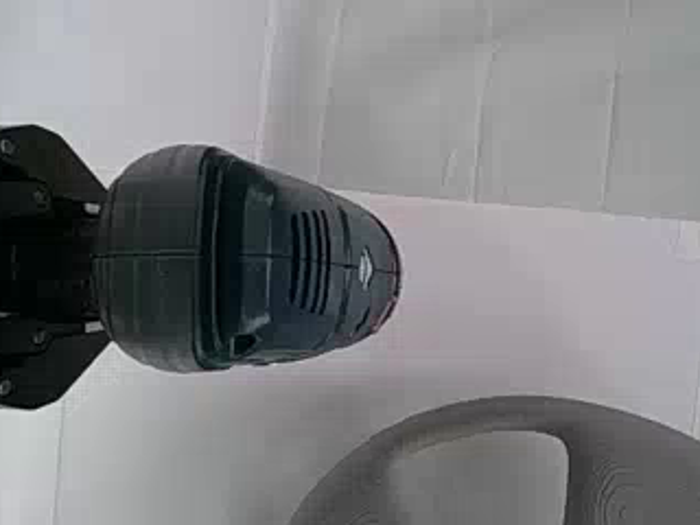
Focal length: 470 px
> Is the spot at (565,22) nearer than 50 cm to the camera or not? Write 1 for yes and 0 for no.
0
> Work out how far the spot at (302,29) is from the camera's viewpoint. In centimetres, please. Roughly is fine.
Approximately 86 cm.
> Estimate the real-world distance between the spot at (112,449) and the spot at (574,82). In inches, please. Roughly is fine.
They're about 36 in apart.
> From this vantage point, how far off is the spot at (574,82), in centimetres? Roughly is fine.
The depth is 88 cm.
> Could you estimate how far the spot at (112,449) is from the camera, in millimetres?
Approximately 295 mm.
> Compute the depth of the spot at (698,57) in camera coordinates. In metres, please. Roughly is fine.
Depth: 0.88 m.
